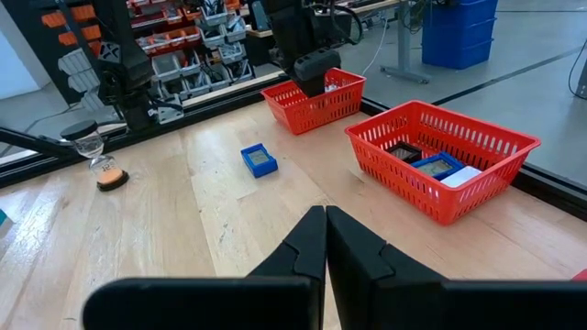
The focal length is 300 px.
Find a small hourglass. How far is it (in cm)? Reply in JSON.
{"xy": [80, 133], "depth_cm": 40.7}
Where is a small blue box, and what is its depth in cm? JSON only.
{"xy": [261, 163], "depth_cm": 40.0}
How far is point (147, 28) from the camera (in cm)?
212.0
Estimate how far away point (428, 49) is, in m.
2.927
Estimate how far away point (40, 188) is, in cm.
50.2
